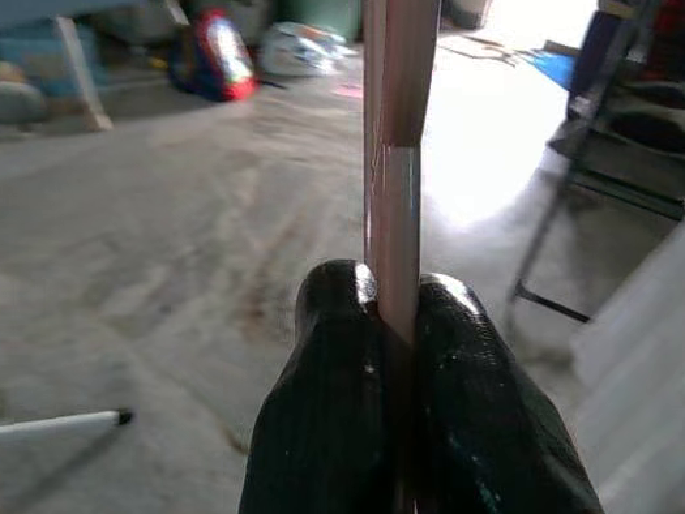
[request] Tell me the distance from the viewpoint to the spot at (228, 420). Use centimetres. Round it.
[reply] 91 cm
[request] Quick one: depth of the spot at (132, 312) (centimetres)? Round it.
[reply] 106 cm
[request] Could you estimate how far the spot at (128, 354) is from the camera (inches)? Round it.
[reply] 39 in
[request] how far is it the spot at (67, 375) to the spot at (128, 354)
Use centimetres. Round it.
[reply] 10 cm
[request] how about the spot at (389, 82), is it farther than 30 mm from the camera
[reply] Yes
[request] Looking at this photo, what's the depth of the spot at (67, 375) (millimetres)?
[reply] 933 mm
